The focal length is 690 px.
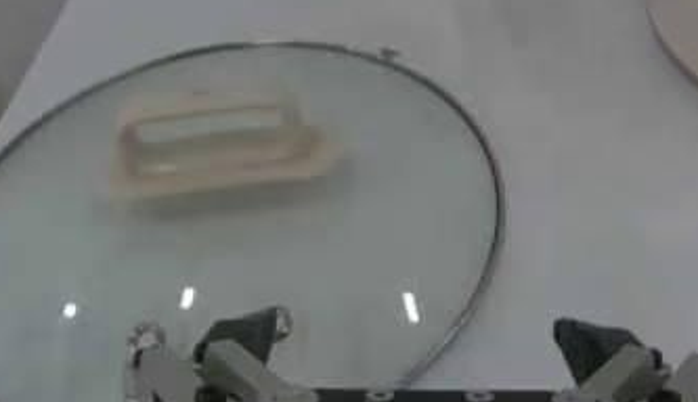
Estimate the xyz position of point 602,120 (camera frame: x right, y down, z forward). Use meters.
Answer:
(0.146, -0.046, 0.388)

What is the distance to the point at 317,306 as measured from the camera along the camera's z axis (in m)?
0.310

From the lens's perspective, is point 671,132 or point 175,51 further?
point 175,51

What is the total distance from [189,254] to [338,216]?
7.4 centimetres

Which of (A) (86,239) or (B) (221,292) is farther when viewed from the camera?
(A) (86,239)

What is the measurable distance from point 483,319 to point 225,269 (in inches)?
4.75

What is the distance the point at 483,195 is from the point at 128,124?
17.3cm

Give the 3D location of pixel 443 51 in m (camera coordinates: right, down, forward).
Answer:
(0.062, -0.099, 0.447)

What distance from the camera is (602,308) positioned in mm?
302

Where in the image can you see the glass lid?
[221, 239]

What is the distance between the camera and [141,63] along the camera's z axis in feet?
1.519

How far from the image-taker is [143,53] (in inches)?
18.54

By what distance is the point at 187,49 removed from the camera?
471 millimetres

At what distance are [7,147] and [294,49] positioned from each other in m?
0.180

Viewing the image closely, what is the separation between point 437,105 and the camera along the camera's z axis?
39.4 centimetres

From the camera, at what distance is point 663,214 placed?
1.100ft

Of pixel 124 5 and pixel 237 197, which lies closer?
pixel 237 197

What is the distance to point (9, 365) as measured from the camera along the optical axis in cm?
30.0
